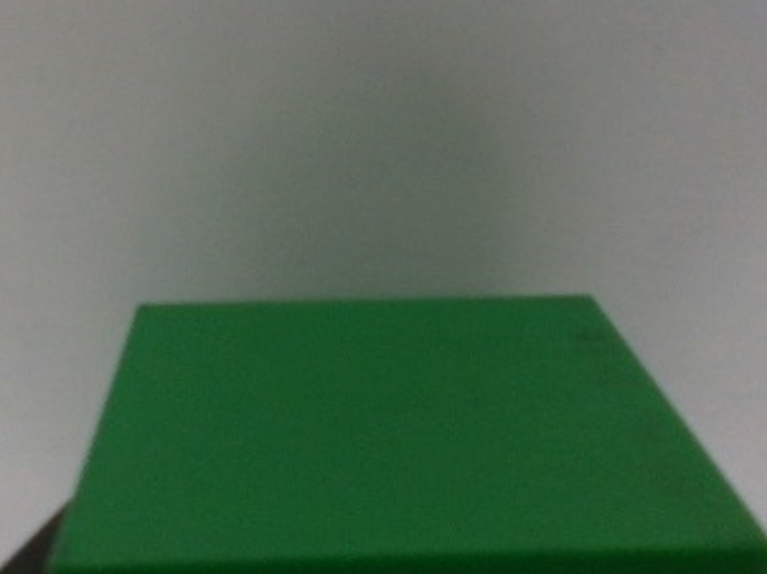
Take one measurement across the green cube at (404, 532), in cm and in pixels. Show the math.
True size ≈ 5.5 cm
Opposite edges: (59, 532), (763, 532)
Apparent size = 763 - 59 = 704 px
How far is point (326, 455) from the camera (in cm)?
10.2
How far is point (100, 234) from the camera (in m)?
0.151
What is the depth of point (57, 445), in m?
0.162
